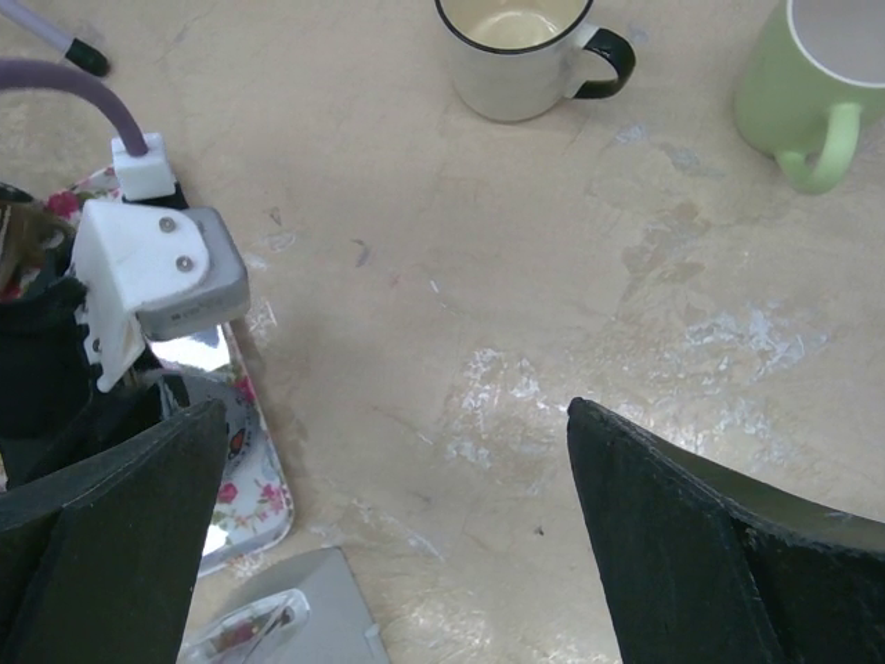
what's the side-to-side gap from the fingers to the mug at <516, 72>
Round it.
right by 7 centimetres
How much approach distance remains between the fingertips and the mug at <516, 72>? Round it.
around 26 centimetres
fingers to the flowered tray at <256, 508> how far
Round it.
around 28 centimetres
